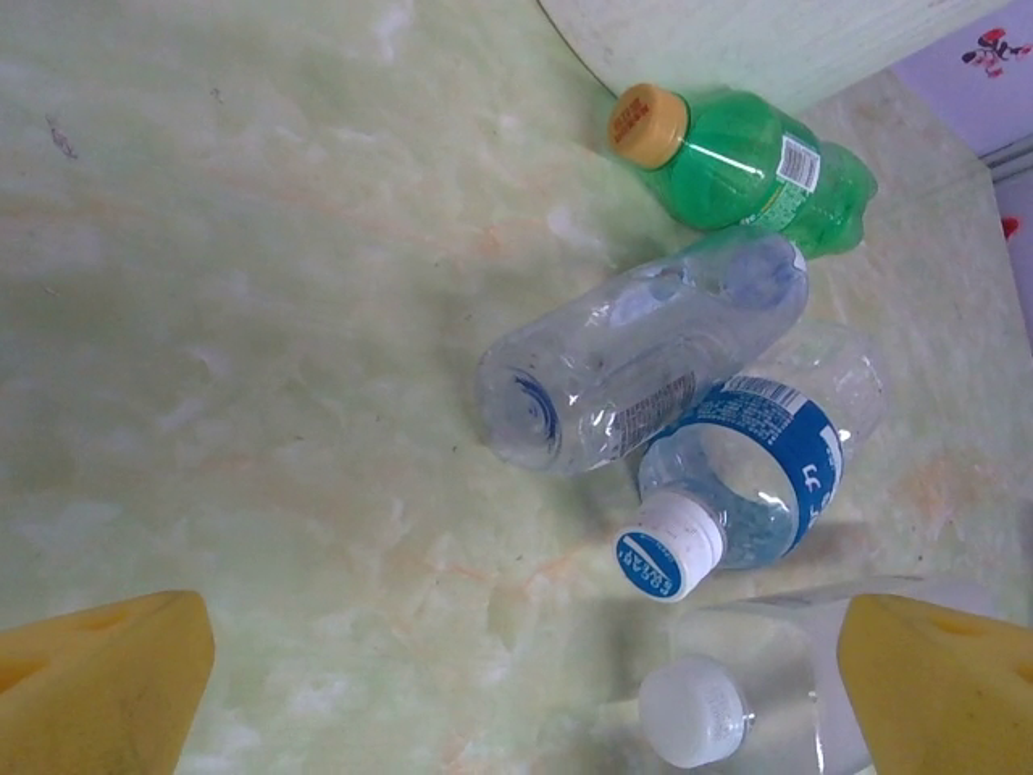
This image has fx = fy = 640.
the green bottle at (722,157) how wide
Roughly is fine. 0.06 meters
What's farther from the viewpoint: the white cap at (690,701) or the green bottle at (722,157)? the green bottle
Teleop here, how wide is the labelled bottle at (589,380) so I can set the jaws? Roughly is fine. 0.05 meters
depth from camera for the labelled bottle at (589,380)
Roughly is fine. 0.18 meters
